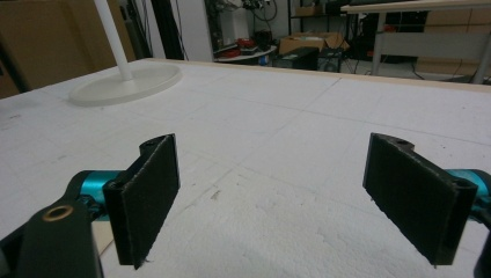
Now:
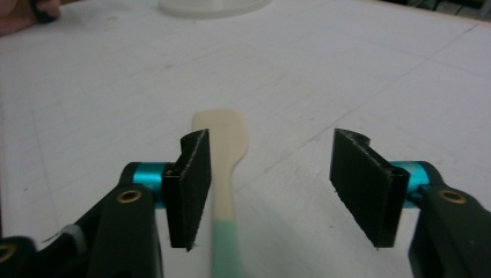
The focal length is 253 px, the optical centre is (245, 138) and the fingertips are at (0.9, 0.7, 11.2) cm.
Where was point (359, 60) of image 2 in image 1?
[245, 121]
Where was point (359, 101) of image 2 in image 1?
[240, 158]
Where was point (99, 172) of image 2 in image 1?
out of view
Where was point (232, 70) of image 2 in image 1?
[127, 149]
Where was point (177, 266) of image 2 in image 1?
out of view
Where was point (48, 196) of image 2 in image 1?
out of view
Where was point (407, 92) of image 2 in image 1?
[282, 142]
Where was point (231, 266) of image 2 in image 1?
out of view
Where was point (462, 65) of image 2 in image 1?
[329, 111]
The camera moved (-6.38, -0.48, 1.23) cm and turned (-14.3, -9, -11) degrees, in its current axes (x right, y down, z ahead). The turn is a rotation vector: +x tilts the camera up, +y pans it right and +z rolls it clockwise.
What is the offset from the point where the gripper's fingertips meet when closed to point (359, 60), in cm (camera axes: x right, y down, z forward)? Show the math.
In image 1: (245, 121)
Lens distortion: small
Without the rotation = (245, 121) rotated by (14.3, 9, 11) degrees = (296, 59)
Parallax in x = 296 − 359 = -63 px
Pixels from centre = 296 − 245 = 51 px
Depth = (focal length × move right − pixels from centre × move ahead) ÷ parallax = (253 × (-6.38) − 51 × 1.23) ÷ (-63) = (-1614.14 − 62.73) ÷ (-63) = -1676.87 ÷ (-63) = 26.6 cm
Right of the camera ≈ 12.1 cm
Down from the camera ≈ -8.2 cm
Offset = (right, down, depth) − fingertips = (12.1, -8.2, 26.6) − (0.9, 0.7, 11.2) = (11.2, -8.9, 15.4) cm
Would the fingertips close on that exact spot? no
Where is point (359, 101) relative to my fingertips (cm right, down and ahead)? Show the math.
In image 1: (240, 158)
Lens distortion: small
Without the rotation = (240, 158) rotated by (14.3, 9, 11) degrees = (282, 97)
Parallax in x = 282 − 359 = -77 px
Pixels from centre = 282 − 245 = 37 px
Depth = (focal length × move right − pixels from centre × move ahead) ÷ parallax = (253 × (-6.38) − 37 × 1.23) ÷ (-77) = (-1614.14 − 45.51) ÷ (-77) = -1659.65 ÷ (-77) = 21.6 cm
Right of the camera = (x − centre x) × depth ÷ focal length = (359 − 245) × 21.6 ÷ 253 = 9.7 cm
Down from the camera = (y − centre y) × depth ÷ focal length = (101 − 138) × 21.6 ÷ 253 = -3.2 cm
Offset = (right, down, depth) − fingertips = (9.7, -3.2, 21.6) − (0.9, 0.7, 11.2) = (8.8, -3.9, 10.4) cm
Would the fingertips close on that exact spot? no
